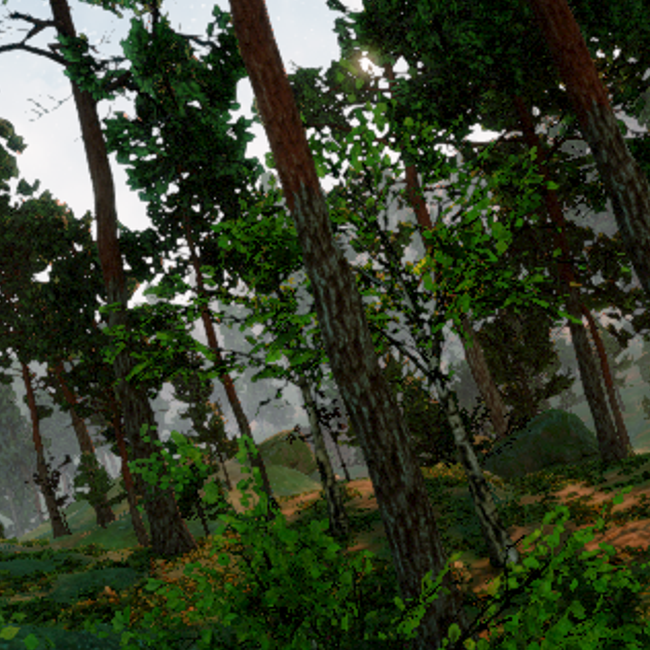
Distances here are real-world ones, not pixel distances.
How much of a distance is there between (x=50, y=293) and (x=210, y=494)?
4118 cm

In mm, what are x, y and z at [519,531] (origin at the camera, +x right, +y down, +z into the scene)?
(5689, 5982, 18718)

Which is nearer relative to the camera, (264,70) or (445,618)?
(445,618)

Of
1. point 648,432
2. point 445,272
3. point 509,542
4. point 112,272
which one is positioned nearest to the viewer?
point 445,272

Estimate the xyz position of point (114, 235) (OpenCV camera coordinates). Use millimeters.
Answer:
(-7031, -3065, 23179)

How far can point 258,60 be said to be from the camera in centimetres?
1241

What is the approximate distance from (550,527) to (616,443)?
10147 millimetres

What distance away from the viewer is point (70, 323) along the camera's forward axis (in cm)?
4170

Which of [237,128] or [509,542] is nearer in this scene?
[509,542]

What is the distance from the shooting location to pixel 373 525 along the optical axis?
22022 millimetres

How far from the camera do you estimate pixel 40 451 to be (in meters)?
60.2

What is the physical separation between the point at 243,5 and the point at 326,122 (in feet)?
145

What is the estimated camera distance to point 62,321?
44.4 meters

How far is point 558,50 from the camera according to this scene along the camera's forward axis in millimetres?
12929

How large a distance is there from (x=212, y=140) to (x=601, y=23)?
48.3 ft

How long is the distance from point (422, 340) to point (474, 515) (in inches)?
347

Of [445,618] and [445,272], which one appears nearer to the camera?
[445,618]

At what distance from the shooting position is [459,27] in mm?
15637

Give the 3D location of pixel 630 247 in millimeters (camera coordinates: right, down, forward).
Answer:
(5974, -1507, 12238)

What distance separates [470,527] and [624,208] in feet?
40.4

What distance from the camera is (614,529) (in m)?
15.9

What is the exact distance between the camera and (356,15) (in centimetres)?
1808

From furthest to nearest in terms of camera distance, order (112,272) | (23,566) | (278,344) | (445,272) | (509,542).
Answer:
(112,272) → (23,566) → (509,542) → (278,344) → (445,272)
